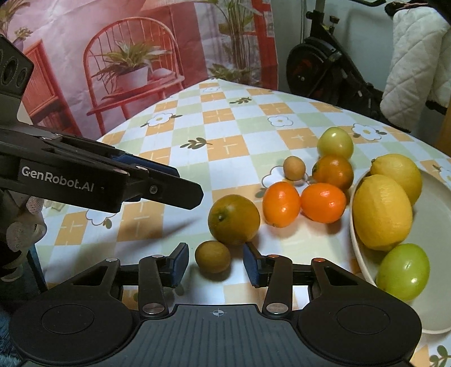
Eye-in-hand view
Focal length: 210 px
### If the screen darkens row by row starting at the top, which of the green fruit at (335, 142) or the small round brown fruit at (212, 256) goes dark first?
the green fruit

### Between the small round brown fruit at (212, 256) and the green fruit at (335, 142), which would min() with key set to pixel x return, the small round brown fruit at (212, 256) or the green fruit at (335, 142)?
the small round brown fruit

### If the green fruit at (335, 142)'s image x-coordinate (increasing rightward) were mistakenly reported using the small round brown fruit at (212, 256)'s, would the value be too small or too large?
too small

